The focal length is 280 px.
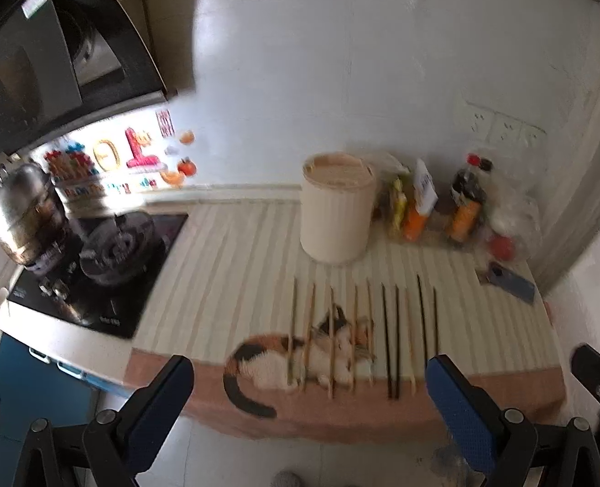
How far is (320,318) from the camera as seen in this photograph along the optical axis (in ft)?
1.72

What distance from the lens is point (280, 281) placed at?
58.7 centimetres

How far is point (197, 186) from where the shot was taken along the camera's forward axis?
0.77 m

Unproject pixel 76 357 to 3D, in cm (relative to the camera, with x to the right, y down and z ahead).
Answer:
(-52.3, 24.1, 45.0)

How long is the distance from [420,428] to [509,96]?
0.75m

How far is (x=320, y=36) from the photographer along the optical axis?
1.485 feet

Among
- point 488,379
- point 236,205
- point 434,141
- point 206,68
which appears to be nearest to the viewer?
point 488,379

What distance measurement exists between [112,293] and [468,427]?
720mm

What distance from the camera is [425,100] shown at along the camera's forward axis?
1.711ft

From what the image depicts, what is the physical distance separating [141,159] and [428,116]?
774mm

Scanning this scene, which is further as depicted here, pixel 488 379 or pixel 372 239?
pixel 372 239

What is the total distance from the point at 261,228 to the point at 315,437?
0.50m

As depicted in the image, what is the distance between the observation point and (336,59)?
1.602 feet

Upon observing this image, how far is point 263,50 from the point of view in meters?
0.48

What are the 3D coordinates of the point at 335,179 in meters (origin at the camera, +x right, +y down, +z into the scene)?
(0.064, -0.116, 0.494)

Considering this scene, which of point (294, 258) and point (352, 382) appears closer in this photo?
point (352, 382)

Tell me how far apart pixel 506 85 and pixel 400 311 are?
1.936ft

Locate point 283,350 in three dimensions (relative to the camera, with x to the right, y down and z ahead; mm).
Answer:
(-32, 193, 477)

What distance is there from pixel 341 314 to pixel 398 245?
0.24 metres

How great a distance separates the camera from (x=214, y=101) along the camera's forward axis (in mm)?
579

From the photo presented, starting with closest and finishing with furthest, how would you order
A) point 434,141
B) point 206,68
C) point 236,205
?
1. point 206,68
2. point 434,141
3. point 236,205

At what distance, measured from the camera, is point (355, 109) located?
1.870 ft

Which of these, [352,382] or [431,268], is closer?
[352,382]
